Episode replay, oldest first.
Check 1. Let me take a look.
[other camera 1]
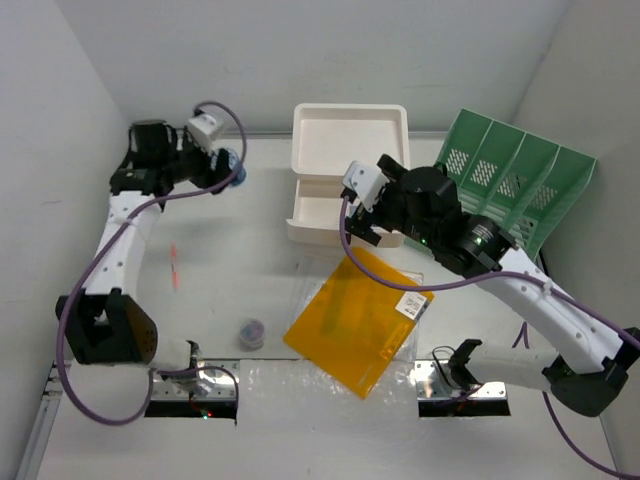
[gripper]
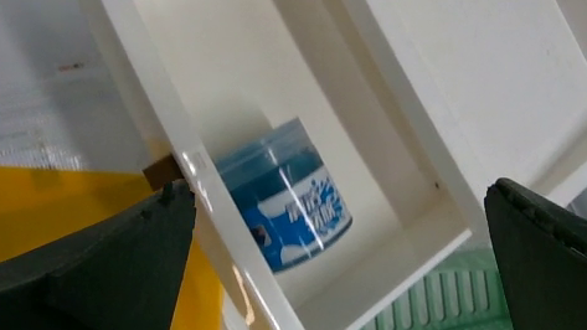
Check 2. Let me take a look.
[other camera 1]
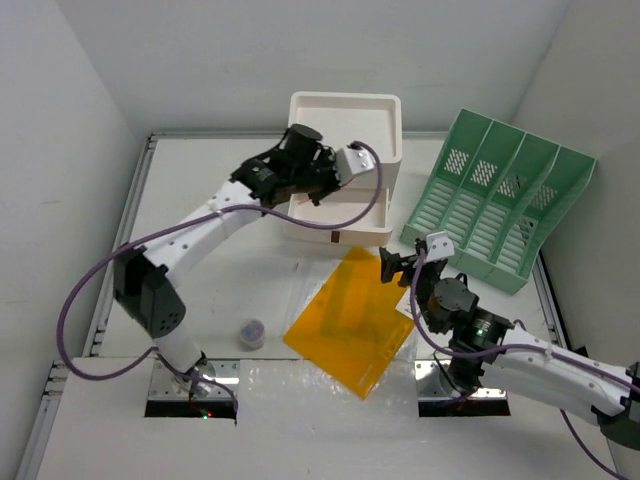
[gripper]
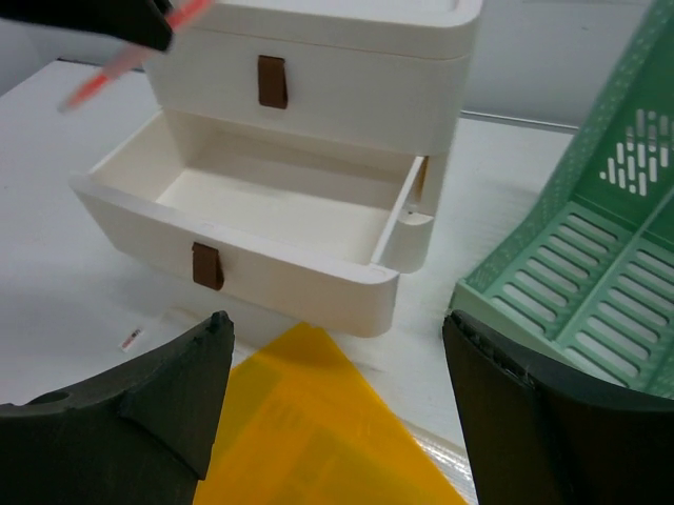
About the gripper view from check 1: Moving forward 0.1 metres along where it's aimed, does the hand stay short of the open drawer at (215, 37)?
yes
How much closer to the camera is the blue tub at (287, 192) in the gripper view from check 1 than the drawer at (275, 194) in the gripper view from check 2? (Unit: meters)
0.135 metres
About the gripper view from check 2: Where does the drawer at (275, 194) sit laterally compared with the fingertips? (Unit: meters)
0.059 metres left
